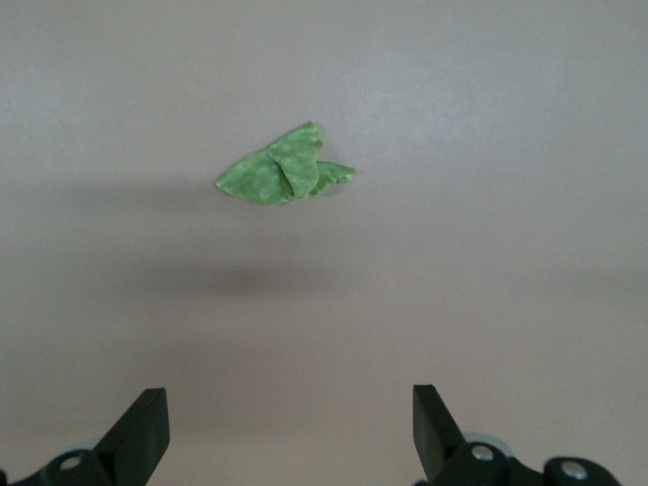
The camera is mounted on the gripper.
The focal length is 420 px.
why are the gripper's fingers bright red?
they aren't red, they're black
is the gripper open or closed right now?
open
distance from camera to the lettuce at (279, 168)?
44.3 cm.
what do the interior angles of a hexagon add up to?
the interior angles of a hexagon add up to 720 degrees.
distance camera point (67, 65)
41.9 cm.
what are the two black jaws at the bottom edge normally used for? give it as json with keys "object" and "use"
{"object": "gripper jaws", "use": "grasping and holding objects"}
